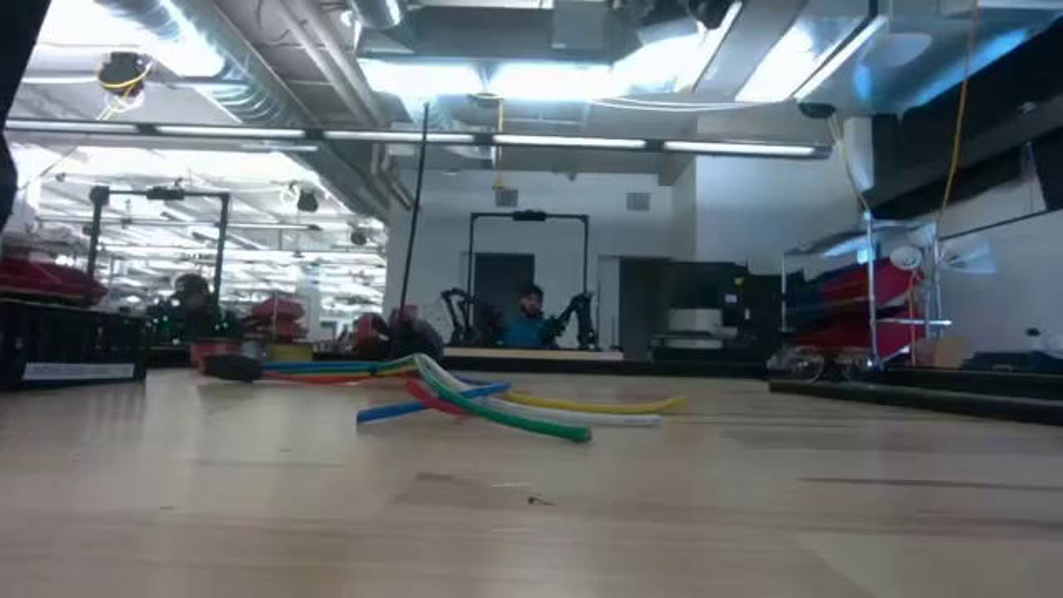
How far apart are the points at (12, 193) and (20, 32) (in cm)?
11.5
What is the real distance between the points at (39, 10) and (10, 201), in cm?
14.1
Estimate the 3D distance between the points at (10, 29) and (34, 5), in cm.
2.5
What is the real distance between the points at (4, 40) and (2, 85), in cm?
3.1
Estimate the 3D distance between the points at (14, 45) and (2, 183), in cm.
9.8
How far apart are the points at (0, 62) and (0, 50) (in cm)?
0.8
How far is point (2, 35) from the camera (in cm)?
37.8
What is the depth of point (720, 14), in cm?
56.3
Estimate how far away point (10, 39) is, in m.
0.383
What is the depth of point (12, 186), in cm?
39.8
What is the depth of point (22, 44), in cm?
39.0
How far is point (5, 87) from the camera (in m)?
0.388
